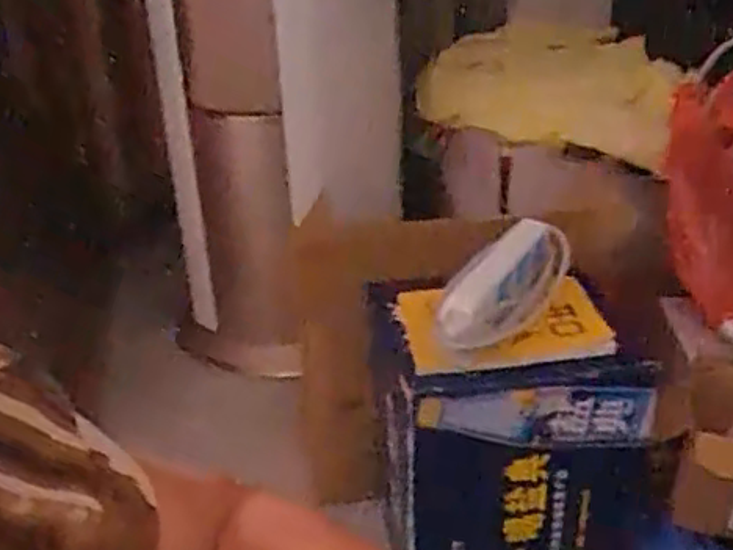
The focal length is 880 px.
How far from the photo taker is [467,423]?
33.66 inches

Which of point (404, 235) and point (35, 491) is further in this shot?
point (404, 235)

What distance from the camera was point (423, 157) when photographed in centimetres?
146.0

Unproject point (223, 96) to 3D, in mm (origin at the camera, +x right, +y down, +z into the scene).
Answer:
(-212, -266, 1315)

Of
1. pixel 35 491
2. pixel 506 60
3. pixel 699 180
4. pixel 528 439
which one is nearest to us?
pixel 35 491

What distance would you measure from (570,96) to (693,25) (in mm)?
202

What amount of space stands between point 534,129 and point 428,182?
0.707 feet

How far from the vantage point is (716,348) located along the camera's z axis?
1.047 metres

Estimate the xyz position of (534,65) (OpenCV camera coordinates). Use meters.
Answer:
(0.276, -0.344, 1.421)

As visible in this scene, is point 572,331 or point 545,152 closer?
point 572,331

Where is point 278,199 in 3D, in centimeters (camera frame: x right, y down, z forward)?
(-13.8, -11.8, 138.3)

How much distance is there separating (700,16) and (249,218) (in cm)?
73.9

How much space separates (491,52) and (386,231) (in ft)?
1.431

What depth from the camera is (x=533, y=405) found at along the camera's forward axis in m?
0.843

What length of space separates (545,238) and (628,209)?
1.385 ft

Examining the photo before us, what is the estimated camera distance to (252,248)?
139.8 cm

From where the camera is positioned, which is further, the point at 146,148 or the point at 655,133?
the point at 146,148

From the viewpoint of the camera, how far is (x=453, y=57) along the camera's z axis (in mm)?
1574

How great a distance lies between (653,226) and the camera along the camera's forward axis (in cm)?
128.8

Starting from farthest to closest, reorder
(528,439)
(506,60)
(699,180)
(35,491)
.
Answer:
(506,60), (699,180), (528,439), (35,491)

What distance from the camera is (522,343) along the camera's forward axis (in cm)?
84.6

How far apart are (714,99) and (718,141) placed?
0.057 meters

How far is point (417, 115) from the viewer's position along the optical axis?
4.751 feet
